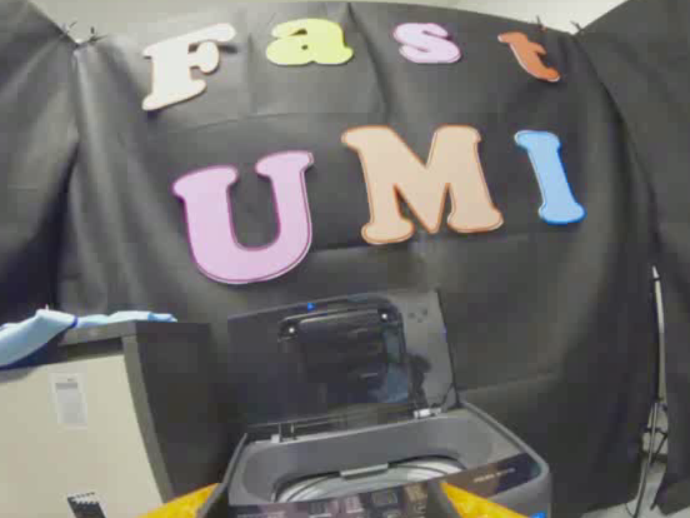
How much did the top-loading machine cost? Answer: I can't tell its price from the photo.
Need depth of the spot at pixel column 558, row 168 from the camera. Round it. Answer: About 93 cm.
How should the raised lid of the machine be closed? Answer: Lower it gently by its front edge
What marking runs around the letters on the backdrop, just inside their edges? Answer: A thin outline
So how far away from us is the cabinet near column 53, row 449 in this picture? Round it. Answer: Estimated at 29 cm.
